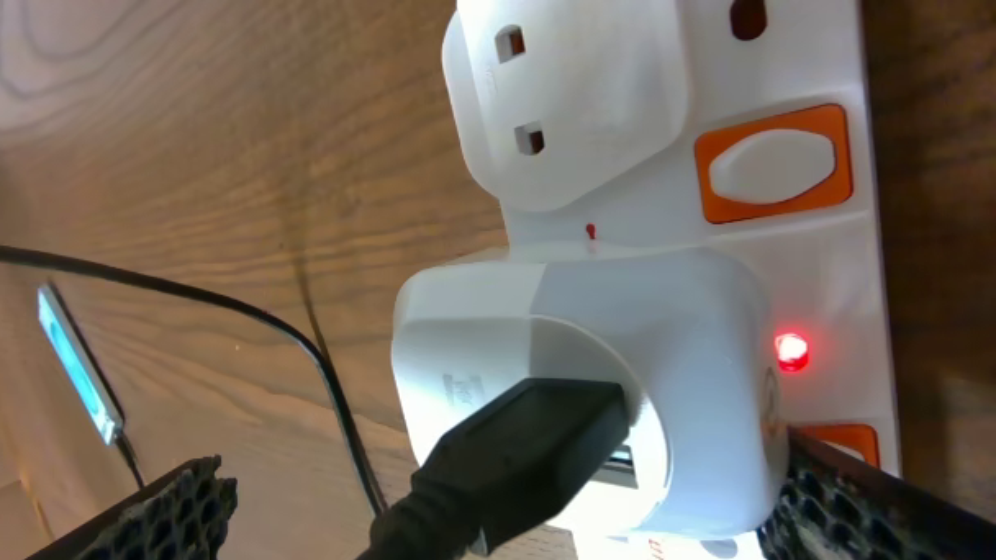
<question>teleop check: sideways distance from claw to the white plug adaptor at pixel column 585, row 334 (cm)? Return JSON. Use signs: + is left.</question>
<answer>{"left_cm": -1.7}</answer>
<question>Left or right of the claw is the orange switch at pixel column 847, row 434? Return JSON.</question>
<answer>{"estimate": "right"}</answer>
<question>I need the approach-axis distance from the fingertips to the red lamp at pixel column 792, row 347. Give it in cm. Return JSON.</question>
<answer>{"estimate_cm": 0.6}</answer>
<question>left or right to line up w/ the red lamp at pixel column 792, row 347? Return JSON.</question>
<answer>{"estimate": "right"}</answer>
